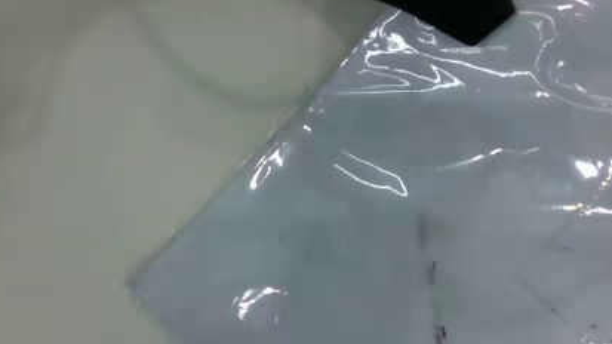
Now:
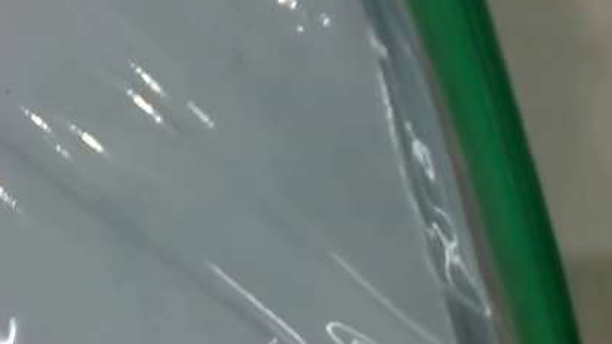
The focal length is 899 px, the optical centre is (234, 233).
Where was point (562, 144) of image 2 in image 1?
out of view
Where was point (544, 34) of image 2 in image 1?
out of view
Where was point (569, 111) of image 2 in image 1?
out of view
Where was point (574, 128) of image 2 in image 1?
out of view
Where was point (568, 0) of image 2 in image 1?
out of view
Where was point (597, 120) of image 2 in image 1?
out of view
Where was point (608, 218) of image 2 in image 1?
out of view
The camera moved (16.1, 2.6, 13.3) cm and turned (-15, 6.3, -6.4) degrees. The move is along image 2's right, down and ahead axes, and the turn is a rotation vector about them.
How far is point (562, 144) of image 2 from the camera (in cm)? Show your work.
In image 1: out of view, so can't triangulate
Estimated depth ≈ 17.8 cm
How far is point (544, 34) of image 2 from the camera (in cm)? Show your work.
In image 1: out of view, so can't triangulate
Estimated depth ≈ 18.0 cm
